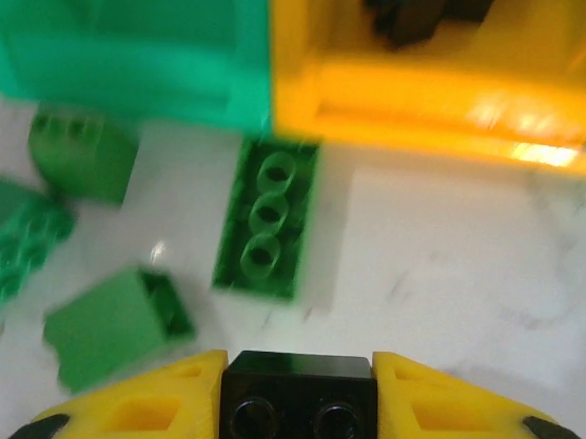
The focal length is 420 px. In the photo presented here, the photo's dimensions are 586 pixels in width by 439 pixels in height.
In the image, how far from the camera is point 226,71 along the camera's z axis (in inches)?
5.67

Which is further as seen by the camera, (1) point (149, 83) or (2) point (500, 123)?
(1) point (149, 83)

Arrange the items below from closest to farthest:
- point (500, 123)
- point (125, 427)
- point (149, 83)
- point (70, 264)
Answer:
1. point (125, 427)
2. point (500, 123)
3. point (149, 83)
4. point (70, 264)

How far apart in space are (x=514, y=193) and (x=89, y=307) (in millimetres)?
168

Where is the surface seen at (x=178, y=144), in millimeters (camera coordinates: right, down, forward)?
(-52, -34, 190)

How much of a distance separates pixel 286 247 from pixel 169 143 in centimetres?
8.0

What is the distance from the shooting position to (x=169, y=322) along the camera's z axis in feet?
0.511

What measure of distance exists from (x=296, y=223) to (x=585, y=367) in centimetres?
11.8

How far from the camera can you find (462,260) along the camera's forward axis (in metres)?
0.163

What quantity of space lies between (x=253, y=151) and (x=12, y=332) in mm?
133

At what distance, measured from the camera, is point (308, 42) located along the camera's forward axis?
0.437ft

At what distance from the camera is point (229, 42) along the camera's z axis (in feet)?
0.642

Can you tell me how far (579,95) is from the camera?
12.4cm

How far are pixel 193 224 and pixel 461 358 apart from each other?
121mm

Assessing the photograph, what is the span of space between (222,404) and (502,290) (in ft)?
0.406

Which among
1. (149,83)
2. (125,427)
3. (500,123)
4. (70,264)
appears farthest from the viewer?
(70,264)

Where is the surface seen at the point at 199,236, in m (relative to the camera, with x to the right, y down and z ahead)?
(-0.040, 0.007, 0.179)

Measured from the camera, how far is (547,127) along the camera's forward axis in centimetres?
13.3

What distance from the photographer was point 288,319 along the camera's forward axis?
0.167m

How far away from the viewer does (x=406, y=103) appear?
137mm

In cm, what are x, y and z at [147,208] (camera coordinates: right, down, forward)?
(-6.5, -0.5, 18.5)

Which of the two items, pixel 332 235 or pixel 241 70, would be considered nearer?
pixel 241 70

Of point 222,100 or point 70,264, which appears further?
point 70,264
